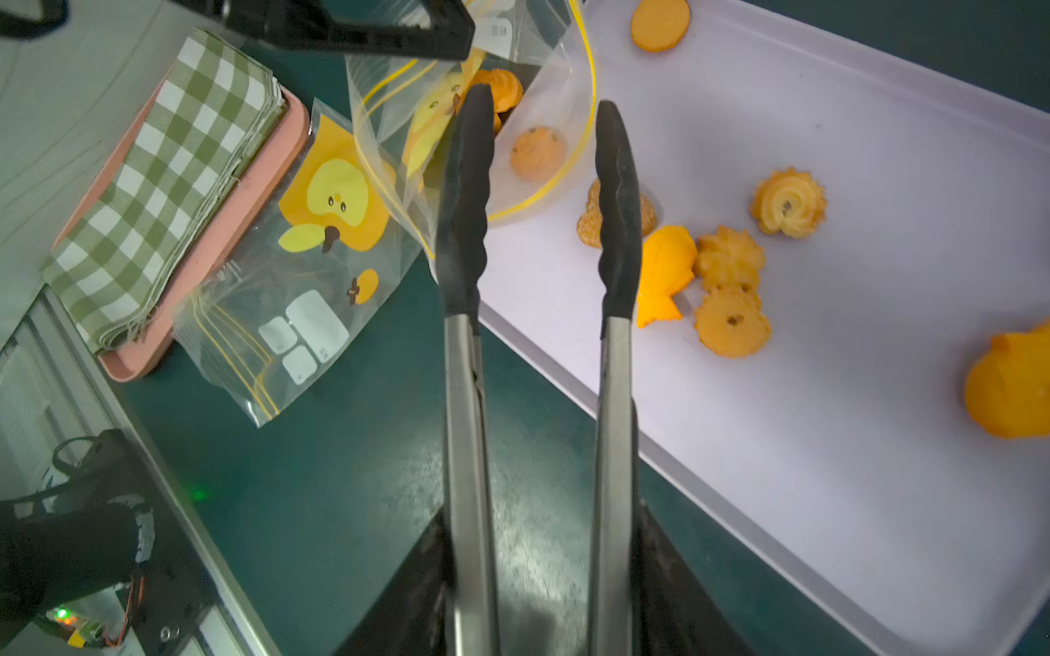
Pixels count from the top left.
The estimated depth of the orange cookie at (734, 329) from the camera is 222 mm.
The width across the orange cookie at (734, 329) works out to 38 mm.
